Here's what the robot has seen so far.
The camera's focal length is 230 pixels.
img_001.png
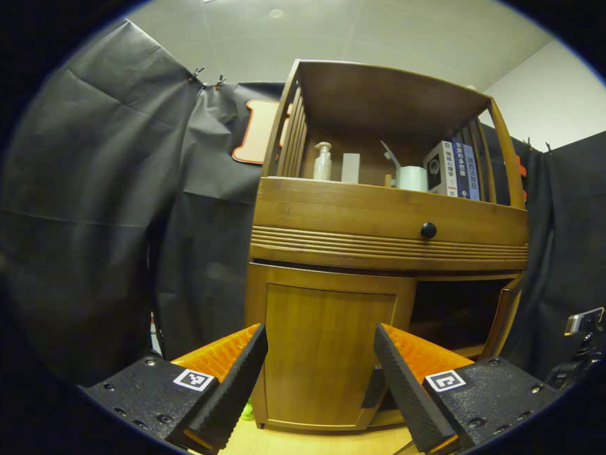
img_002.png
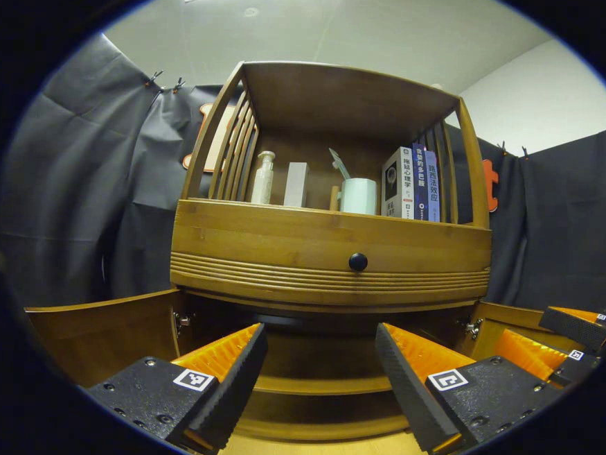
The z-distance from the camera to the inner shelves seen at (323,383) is 32.5 centimeters.
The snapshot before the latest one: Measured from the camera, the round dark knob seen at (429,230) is 29.3 centimeters away.
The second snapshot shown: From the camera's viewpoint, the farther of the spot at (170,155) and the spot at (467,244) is the spot at (170,155).
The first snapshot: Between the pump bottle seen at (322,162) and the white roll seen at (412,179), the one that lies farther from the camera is the pump bottle.
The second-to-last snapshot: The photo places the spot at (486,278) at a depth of 28.0 centimeters.
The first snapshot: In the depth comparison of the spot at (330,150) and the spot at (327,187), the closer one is the spot at (327,187).
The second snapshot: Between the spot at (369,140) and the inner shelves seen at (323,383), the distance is 79.6 centimeters.
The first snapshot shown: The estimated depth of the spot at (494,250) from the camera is 28.1 centimeters.
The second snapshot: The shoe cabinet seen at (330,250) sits 28.9 centimeters from the camera.
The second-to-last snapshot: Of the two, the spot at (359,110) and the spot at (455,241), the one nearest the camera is the spot at (455,241).
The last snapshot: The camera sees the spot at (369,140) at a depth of 68.2 centimeters.
